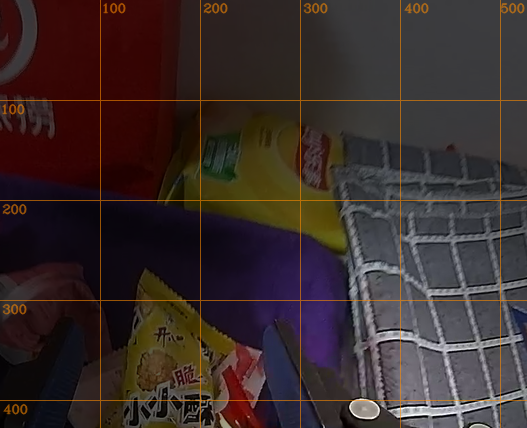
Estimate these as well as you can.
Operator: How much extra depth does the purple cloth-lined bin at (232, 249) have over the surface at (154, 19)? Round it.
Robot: 4 in
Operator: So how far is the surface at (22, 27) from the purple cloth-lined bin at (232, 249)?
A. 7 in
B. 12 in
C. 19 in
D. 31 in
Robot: A.
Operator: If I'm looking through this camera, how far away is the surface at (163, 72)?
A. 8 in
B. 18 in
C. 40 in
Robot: A.
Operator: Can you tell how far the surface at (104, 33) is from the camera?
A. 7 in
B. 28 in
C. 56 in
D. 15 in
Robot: A.
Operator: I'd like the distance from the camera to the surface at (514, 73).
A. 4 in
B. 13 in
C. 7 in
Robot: B.
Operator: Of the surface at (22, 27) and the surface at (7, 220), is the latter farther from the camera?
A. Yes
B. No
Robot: A.
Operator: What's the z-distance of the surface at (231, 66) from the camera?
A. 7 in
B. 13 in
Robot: B.
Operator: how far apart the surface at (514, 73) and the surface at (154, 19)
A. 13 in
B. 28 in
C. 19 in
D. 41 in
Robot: A.
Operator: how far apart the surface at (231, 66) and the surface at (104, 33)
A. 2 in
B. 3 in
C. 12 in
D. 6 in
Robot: D.
